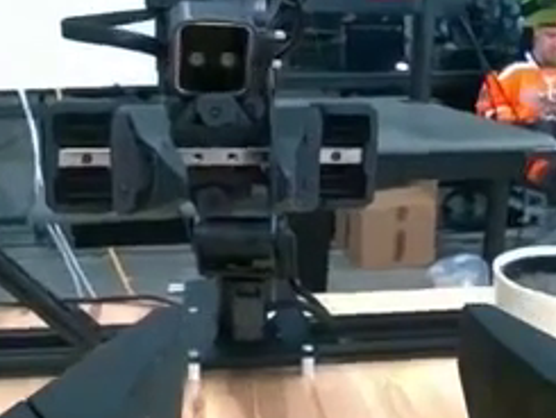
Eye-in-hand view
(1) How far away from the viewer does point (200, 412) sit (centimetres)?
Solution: Maybe 60.7 cm.
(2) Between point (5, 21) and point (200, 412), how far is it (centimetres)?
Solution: 284.9 cm or so.
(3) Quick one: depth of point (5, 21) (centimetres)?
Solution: Somewhere near 306.3 cm.
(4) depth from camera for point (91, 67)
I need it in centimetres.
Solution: Roughly 312.6 cm from the viewpoint.
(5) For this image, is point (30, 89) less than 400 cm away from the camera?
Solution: Yes
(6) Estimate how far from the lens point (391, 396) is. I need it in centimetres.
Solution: It's about 63.1 cm away.
